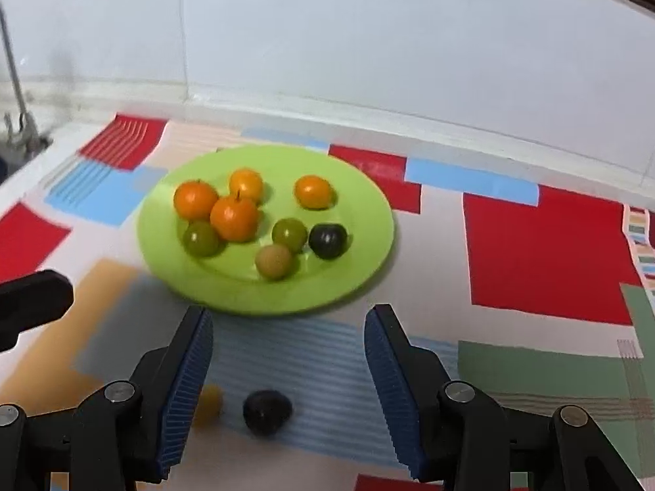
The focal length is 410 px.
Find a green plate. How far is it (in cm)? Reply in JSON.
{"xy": [225, 282], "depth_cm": 29.1}
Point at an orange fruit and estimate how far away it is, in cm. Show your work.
Location: (236, 217)
Opposite edges: (209, 216), (258, 222)
Span in the image = √((258 − 209)² + (222 − 216)²) = 49 px
Real span ≈ 4.0 cm
Distance from the camera = focal length × real span ÷ span in the image = 410 × 4.0 ÷ 49 = 33.5 cm
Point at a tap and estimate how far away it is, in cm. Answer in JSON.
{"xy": [25, 137], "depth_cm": 46.4}
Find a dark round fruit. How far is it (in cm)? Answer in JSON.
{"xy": [266, 410], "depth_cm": 20.1}
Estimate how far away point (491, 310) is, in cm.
28.2
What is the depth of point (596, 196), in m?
0.372
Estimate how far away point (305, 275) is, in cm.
30.1
